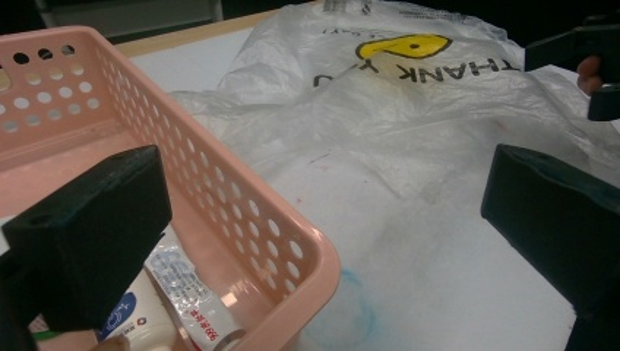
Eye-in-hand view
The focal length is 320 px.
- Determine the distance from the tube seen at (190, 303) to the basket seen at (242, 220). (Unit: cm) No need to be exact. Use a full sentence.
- Taking depth into account, the tube seen at (190, 303) and the basket seen at (242, 220) are 5 centimeters apart.
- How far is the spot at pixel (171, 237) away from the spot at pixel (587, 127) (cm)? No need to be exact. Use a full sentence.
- A straight line from the spot at pixel (171, 237) to the spot at pixel (587, 127) would be 42 centimeters long.
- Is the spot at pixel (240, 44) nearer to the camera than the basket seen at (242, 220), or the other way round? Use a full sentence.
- Measured from the camera, the closer of the basket seen at (242, 220) and the spot at pixel (240, 44) is the basket seen at (242, 220).
